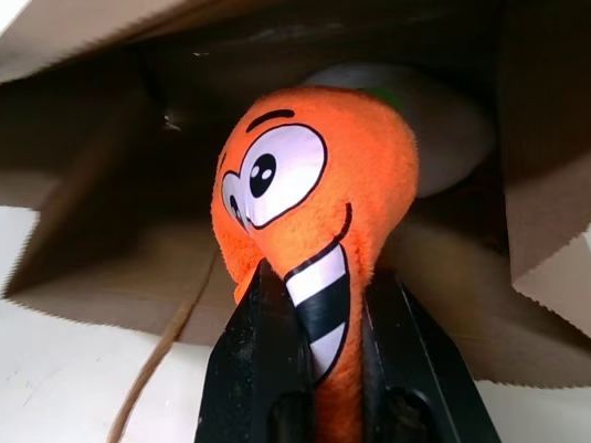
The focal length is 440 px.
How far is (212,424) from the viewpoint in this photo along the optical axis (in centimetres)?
5.8

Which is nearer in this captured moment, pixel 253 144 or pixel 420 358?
pixel 420 358

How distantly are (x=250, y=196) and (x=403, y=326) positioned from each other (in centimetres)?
3.8

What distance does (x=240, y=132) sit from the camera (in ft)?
0.324

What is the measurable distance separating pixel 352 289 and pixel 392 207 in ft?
0.063

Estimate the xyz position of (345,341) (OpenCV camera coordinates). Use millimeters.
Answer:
(8, 19, 70)

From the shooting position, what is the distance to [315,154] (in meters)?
0.079

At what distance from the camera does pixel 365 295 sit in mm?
74

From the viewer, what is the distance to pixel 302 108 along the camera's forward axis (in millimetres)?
87

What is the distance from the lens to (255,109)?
99mm

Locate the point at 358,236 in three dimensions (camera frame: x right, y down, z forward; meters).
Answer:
(0.011, 0.003, 0.075)

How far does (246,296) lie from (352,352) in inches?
0.79

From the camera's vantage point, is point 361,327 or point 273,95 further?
point 273,95

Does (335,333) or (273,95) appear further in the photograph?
(273,95)

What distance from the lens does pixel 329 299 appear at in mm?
71

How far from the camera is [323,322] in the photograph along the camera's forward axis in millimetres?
70

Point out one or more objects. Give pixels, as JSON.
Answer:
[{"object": "white egg toy", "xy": [445, 144]}]

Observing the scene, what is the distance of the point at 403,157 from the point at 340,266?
0.027 m
